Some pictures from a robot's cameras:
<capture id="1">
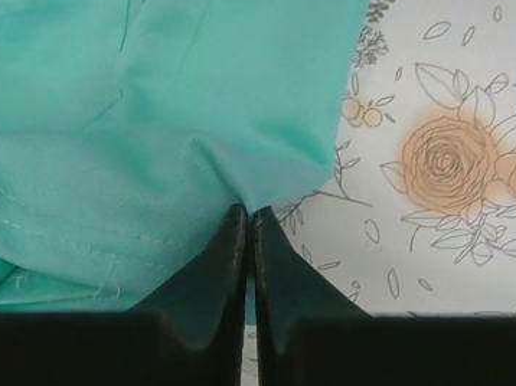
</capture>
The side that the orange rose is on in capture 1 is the right.
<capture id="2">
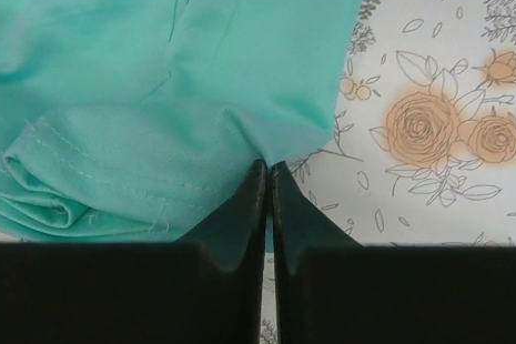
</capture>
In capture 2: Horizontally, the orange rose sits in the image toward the right.
